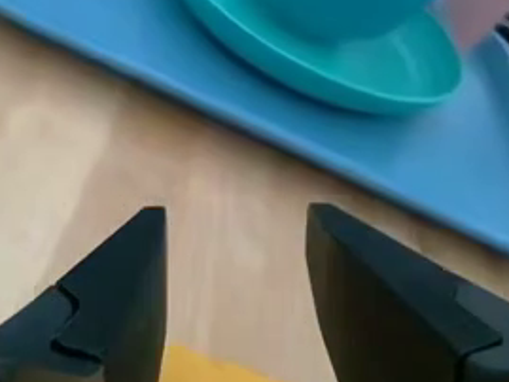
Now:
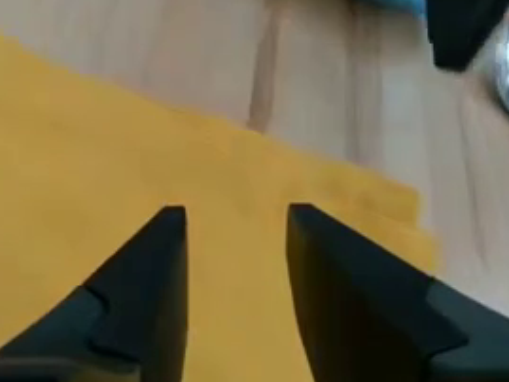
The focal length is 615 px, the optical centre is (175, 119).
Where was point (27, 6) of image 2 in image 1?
[253, 325]
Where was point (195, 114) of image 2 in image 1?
out of view
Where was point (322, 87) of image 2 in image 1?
hidden
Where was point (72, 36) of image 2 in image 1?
[293, 351]
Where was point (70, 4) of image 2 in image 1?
[283, 316]
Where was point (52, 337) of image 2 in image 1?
on the gripper
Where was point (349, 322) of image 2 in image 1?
on the gripper
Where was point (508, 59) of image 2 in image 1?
out of view
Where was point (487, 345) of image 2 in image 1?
on the gripper
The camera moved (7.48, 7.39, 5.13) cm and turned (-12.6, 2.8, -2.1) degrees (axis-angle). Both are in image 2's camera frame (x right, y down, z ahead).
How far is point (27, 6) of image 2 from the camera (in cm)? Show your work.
Match in image 1: (253, 325)
Lens distortion: small
With the camera's turn undone = (253, 325) rotated by (12.6, -2.8, 2.1) degrees = (215, 184)
Shift in x = 215 - 27 = 188 px
Pixels from centre = 215 - 175 = 40 px
Depth = (focal length × move right - pixels from centre × move ahead) / shift = (615 × 7.48 - 40 × 5.13) / 188 = (4600.2 - 205.2) / 188 = 4395 / 188 = 23.4 cm
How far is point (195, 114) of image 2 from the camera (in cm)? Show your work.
Match in image 1: out of view, so can't triangulate
Depth ≈ 23.5 cm
